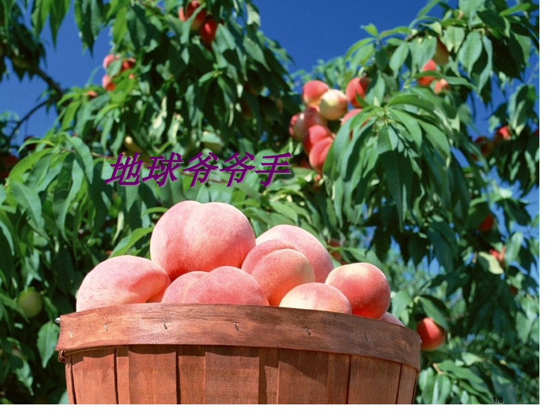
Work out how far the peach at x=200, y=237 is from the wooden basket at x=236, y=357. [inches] Roughly 6.2 in.
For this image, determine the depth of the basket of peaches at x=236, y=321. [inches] Roughly 28.8 in.
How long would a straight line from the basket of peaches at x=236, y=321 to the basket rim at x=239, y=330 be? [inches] Roughly 0.3 in.
